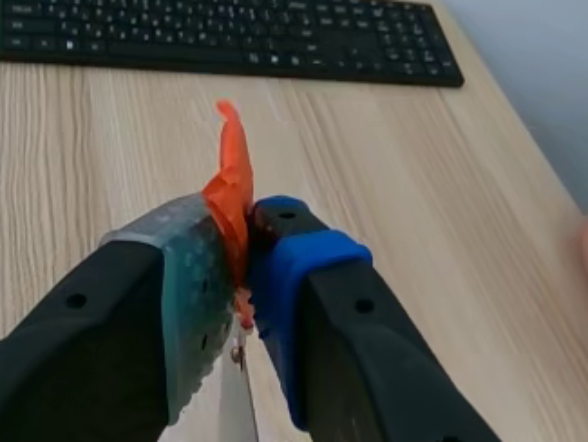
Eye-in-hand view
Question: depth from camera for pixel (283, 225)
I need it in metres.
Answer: 0.114 metres

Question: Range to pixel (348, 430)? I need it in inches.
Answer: 3.2 inches

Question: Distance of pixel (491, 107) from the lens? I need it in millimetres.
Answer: 665 millimetres

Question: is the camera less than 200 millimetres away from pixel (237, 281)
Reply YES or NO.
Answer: YES

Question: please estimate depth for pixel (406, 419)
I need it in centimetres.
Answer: 7.0 centimetres

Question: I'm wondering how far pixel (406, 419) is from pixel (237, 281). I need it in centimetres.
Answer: 6.4 centimetres

